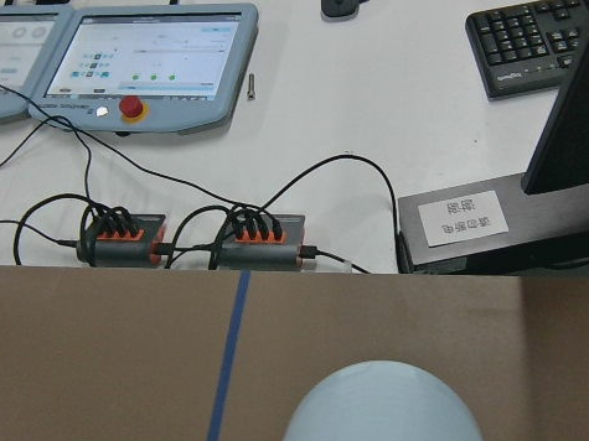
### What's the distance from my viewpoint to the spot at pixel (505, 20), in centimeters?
Approx. 74.9 centimeters

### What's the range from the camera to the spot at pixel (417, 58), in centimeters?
Approx. 76.6 centimeters

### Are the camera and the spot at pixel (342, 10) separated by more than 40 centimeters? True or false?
True

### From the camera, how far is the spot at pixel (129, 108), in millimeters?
Approx. 763 millimeters

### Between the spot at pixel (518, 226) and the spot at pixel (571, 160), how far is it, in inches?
Approx. 4.5 inches

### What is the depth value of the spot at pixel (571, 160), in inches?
Approx. 17.6 inches

